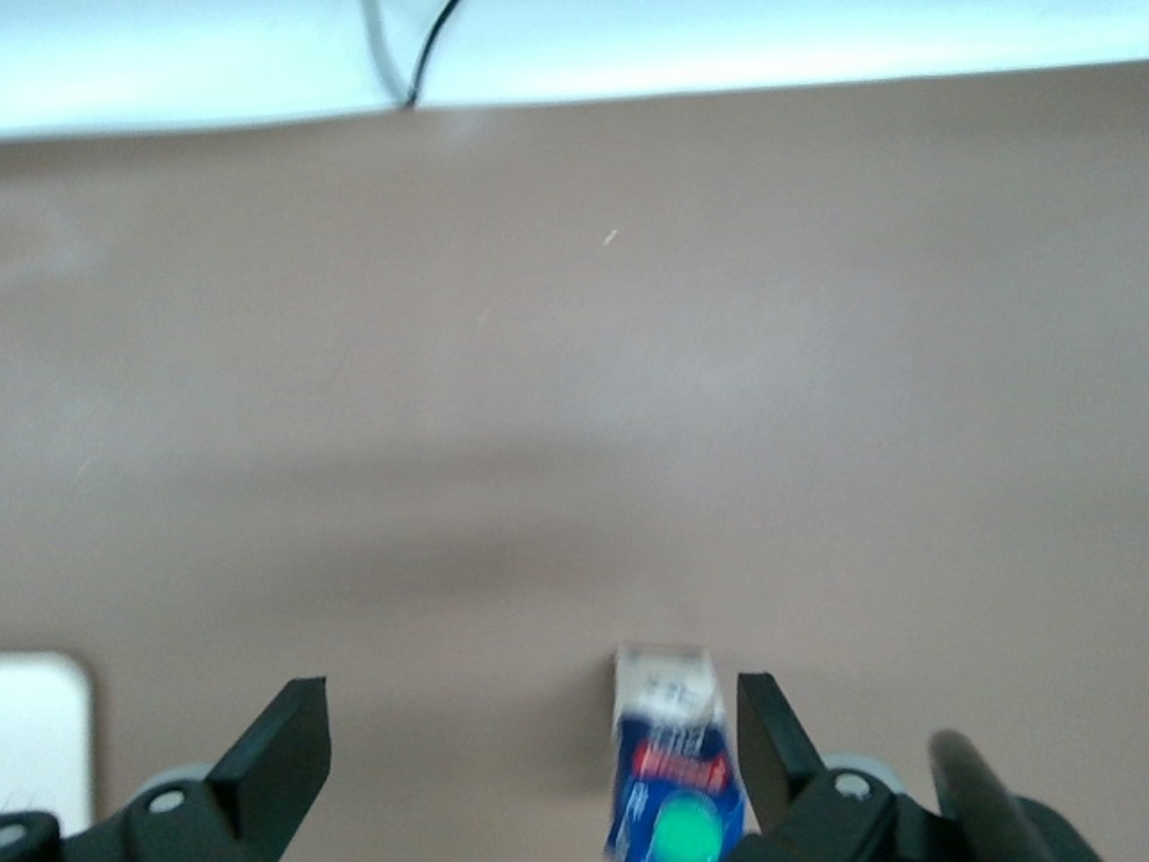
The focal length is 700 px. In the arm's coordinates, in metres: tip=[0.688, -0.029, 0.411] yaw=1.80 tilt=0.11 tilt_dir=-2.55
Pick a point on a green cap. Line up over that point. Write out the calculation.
Green cap: pixel (688, 826)
Where the gripper would land: (580, 499)
Offset right in the image ≈ 0.064 m
Offset up in the image ≈ -0.164 m
Image right, in the arm's axes = (cos(yaw), sin(yaw)) = (cos(1.80), sin(1.80)) = (-0.227, 0.974)
Image up, in the arm's axes = (-sin(yaw), cos(yaw)) = (-0.974, -0.227)
Move = offset right × image right + offset up × image up = 0.064 × (-0.227, 0.974) + (-0.164) × (-0.974, -0.227) = (0.145, 0.100) m
New position = tip + move = (0.688, -0.029) + (0.145, 0.100) = (0.833, 0.071) m
Distance to move = √(0.145² + 0.100²) = 0.176 m
Lined up to begin with (within 0.02 m)? 0.176 ≥ 0.02, so no
